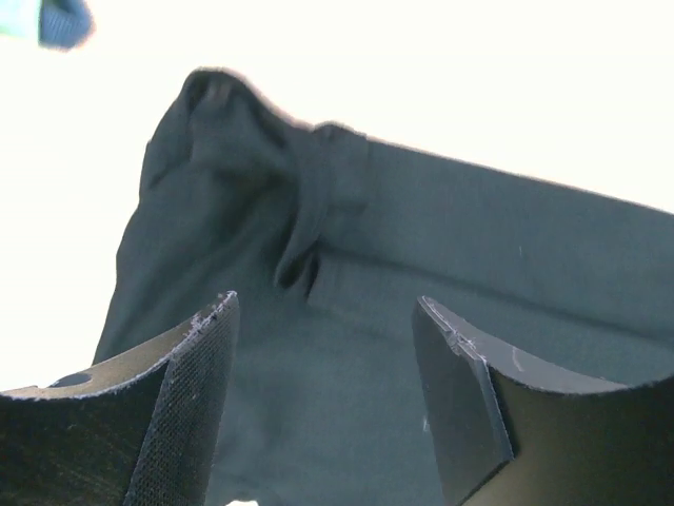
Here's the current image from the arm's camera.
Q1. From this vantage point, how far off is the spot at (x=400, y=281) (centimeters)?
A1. I'd estimate 25.1 centimeters.

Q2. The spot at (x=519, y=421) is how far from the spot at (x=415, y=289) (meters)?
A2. Roughly 0.185 meters.

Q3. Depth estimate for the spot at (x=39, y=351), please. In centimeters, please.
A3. 22.7 centimeters, roughly.

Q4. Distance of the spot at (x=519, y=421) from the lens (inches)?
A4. It's about 2.7 inches away.

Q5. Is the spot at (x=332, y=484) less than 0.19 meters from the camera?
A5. No

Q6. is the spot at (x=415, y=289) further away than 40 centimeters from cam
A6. No

